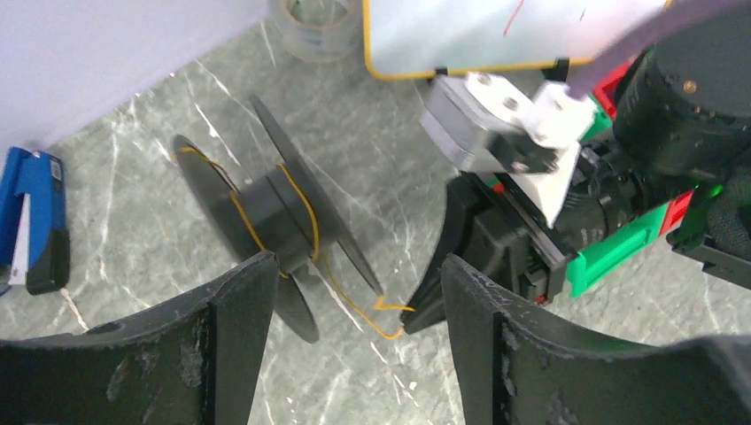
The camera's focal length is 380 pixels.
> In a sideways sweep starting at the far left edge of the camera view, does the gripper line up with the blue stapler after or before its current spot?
before
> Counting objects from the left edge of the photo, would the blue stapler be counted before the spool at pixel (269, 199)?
yes
